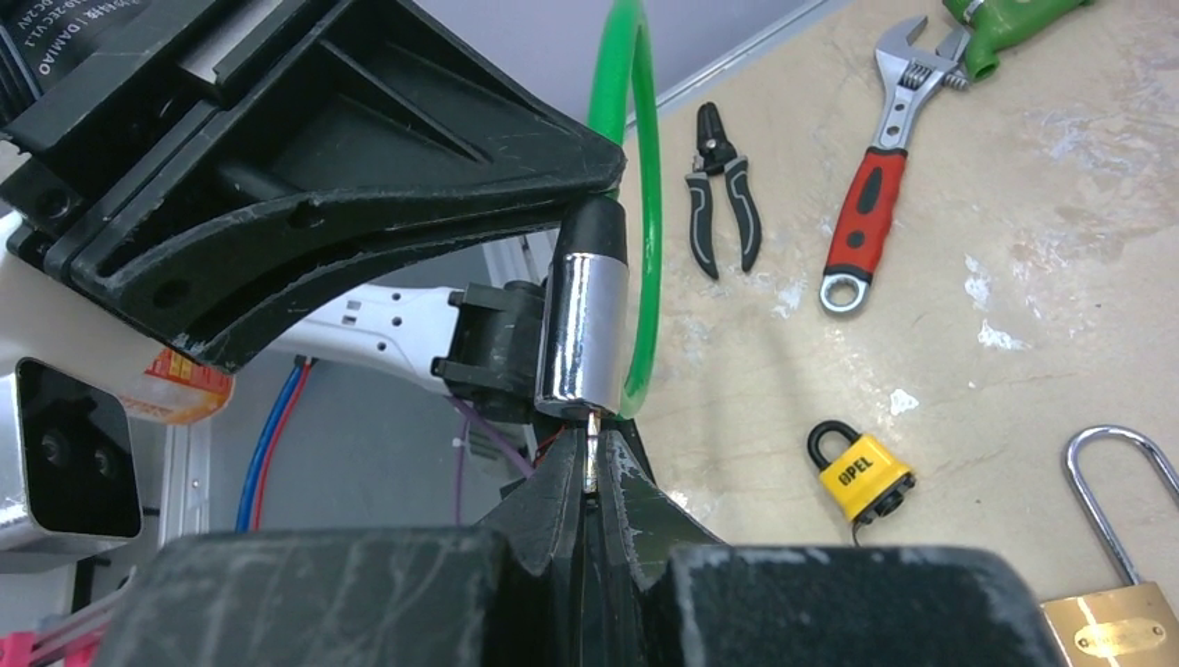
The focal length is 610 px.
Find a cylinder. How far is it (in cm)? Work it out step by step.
Pixel: (583, 330)
Endpoints: (547, 303), (626, 312)
Size in pixels = sqrt((626 - 547)**2 + (312 - 303)**2) = 80 px
True size ~ 2.0 cm
Distance = focal length * true size / size in pixels = 610 * 2.0 / 80 = 15.2 cm
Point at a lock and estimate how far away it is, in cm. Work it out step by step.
Pixel: (865, 478)
Endpoints: (827, 421), (891, 512)
Size in pixels = sqrt((891 - 827)**2 + (512 - 421)**2) = 111 px
True size ~ 6.7 cm
Distance = focal length * true size / size in pixels = 610 * 6.7 / 111 = 36.8 cm
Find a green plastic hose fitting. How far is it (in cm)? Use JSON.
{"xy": [996, 38], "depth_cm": 43.0}
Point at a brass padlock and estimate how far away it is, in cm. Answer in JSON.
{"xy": [1115, 626], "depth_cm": 30.2}
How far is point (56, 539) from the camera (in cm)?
12.9
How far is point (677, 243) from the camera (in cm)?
51.8
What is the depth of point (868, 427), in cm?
40.0
